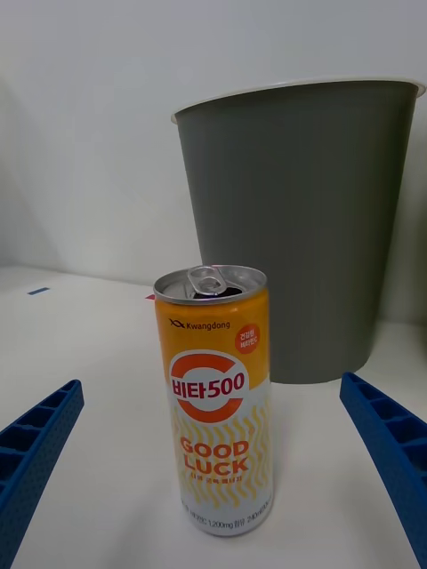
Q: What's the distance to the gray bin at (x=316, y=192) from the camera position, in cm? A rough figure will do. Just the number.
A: 24
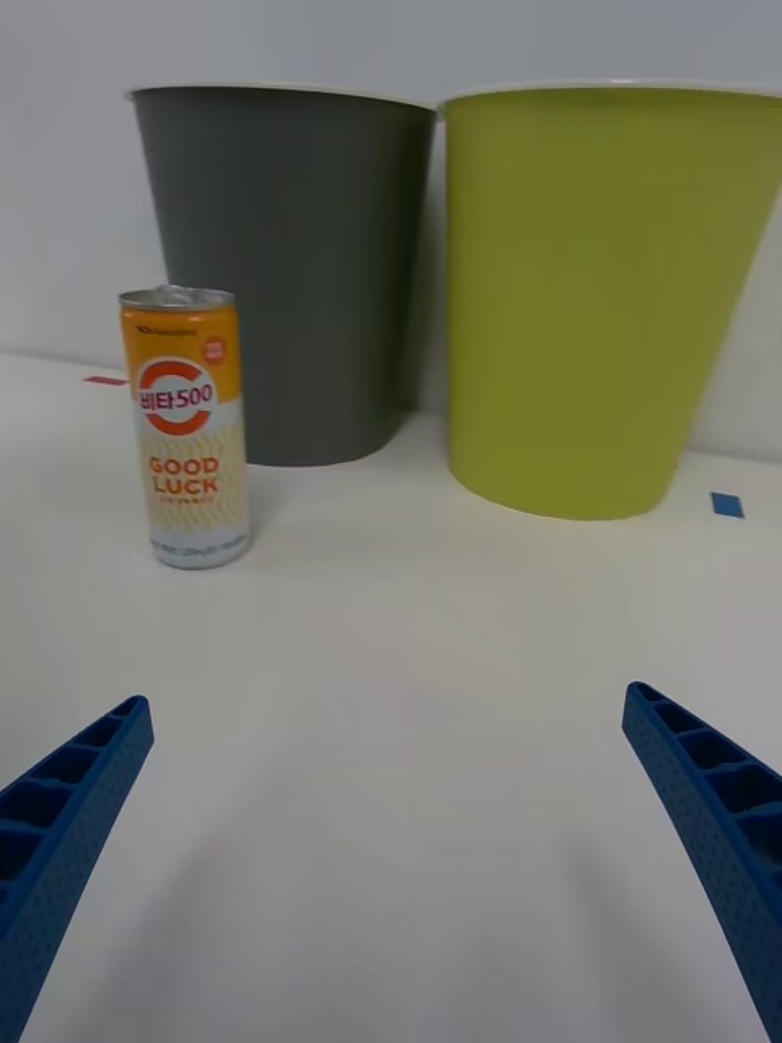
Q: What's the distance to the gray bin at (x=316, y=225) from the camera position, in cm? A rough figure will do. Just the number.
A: 37
